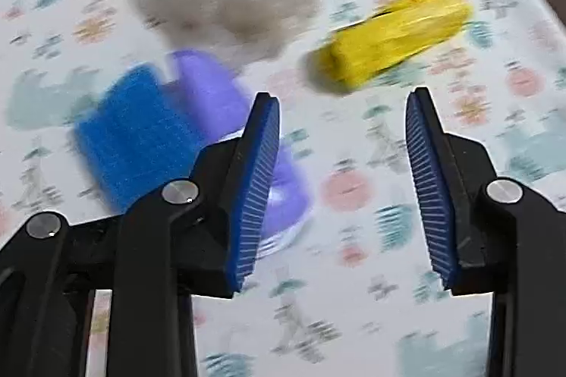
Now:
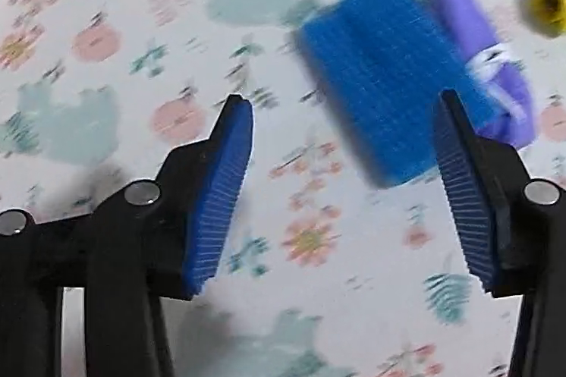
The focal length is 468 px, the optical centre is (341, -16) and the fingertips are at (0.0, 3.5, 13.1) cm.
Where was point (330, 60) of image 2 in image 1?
[99, 156]
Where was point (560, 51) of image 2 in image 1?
[354, 109]
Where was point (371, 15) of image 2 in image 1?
[124, 111]
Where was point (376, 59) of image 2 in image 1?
[131, 154]
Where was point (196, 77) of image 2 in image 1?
[0, 182]
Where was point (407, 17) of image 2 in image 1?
[153, 109]
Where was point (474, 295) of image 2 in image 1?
[258, 371]
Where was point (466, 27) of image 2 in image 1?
[212, 113]
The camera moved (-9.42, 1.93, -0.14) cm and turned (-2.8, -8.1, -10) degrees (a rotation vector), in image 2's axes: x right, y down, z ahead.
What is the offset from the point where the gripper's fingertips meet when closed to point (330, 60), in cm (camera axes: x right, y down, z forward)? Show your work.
In image 1: (99, 156)
Lens distortion: too large to triangulate
Estimated depth: about 20.8 cm
Right of the camera = (x - centre x) * depth / focal length = (330 - 341) * 20.8 / 468 = -0.5 cm
Down from the camera = (y - centre y) * depth / focal length = (60 - (-16)) * 20.8 / 468 = 3.4 cm
Offset = (right, down, depth) - fingertips = (-0.5, 3.4, 20.8) - (0.0, 3.5, 13.1) = (-0.5, -0.1, 7.7) cm
If I closed now, would that point be between the fingertips? no
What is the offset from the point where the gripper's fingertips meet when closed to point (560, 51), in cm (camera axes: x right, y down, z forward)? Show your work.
In image 1: (354, 109)
Lens distortion: too large to triangulate
Estimated depth: about 24.3 cm
Right of the camera: about 12.4 cm
Down from the camera: about 3.8 cm
Offset = (right, down, depth) - fingertips = (12.4, 3.8, 24.3) - (0.0, 3.5, 13.1) = (12.4, 0.3, 11.2) cm
If I closed now, would that point be between the fingertips? no
